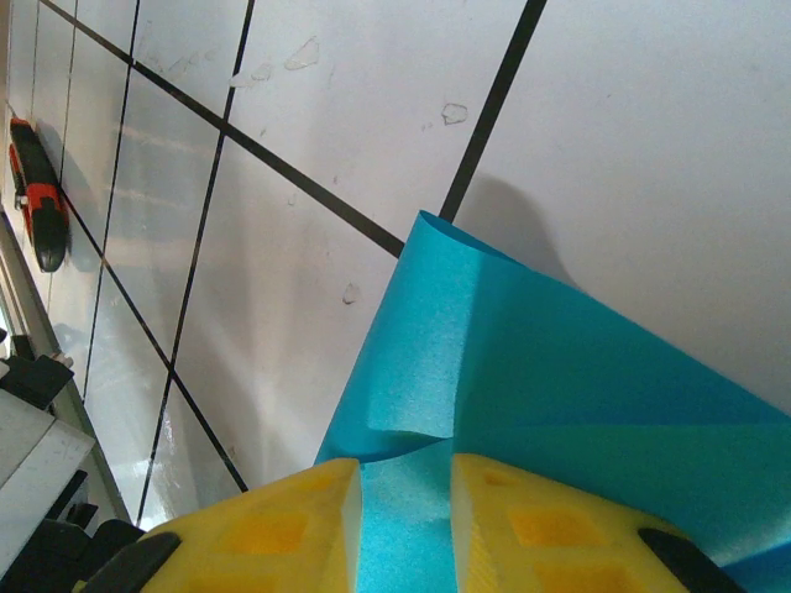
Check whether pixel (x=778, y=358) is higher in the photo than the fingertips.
Yes.
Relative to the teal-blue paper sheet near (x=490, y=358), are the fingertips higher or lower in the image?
Lower.
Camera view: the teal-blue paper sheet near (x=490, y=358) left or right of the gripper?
Right.
